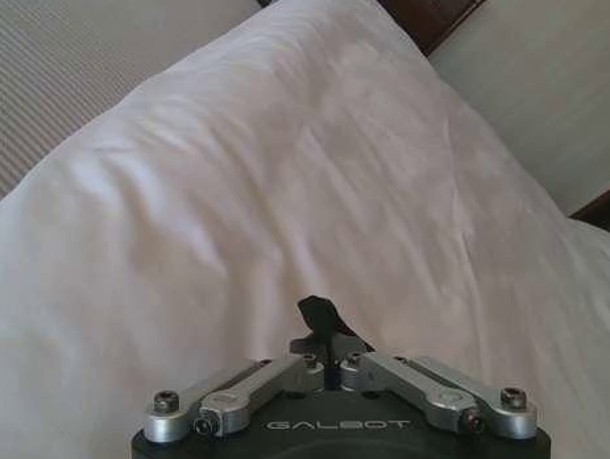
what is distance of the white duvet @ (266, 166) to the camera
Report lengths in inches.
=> 15 inches.
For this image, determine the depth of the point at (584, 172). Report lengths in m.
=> It's roughly 3.40 metres from the lens.
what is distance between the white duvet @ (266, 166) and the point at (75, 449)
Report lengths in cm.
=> 25 centimetres or so.
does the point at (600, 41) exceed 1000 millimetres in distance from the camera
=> Yes
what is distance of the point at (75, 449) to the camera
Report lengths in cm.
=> It's about 17 centimetres away.
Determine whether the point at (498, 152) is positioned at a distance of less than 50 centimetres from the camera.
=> No
